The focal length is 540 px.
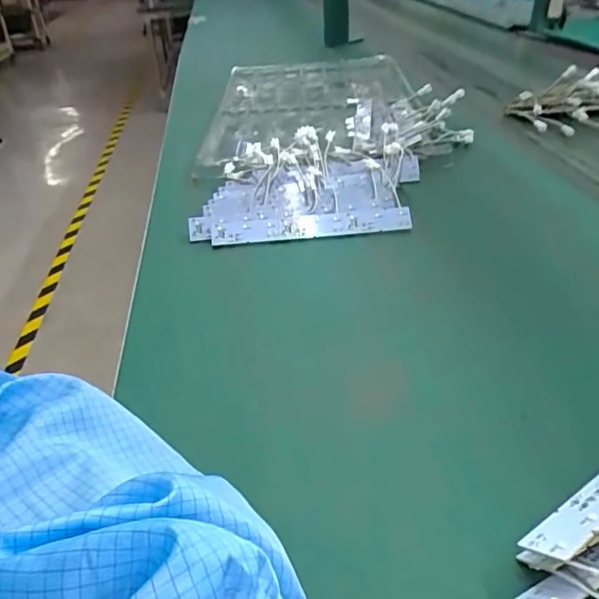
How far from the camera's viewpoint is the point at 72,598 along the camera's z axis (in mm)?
167

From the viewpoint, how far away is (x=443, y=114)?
70.3 cm

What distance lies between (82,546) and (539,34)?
60.15 inches

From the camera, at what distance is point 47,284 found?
1.81 meters

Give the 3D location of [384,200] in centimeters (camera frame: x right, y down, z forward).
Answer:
(8.7, -10.2, 55.5)

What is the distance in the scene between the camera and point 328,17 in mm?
1280

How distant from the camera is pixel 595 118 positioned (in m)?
0.76

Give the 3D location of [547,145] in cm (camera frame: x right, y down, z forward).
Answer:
(33.2, -20.6, 72.2)

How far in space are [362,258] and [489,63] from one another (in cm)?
112.7

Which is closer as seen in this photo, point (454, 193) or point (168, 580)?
point (168, 580)

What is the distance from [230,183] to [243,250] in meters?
0.12

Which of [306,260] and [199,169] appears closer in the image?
[306,260]

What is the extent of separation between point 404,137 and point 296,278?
10.48 inches

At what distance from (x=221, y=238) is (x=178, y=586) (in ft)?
1.30

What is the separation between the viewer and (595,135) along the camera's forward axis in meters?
0.73

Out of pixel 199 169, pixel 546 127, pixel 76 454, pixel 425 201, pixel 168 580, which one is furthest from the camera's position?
pixel 546 127

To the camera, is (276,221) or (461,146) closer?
(276,221)

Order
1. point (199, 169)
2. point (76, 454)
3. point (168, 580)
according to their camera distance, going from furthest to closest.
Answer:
point (199, 169), point (76, 454), point (168, 580)

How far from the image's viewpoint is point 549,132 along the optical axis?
741 millimetres

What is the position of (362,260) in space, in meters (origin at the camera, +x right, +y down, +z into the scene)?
(0.062, -0.038, 0.528)

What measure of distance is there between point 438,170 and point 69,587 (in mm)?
590

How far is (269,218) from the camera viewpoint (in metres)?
0.54

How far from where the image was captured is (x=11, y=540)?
0.602 ft
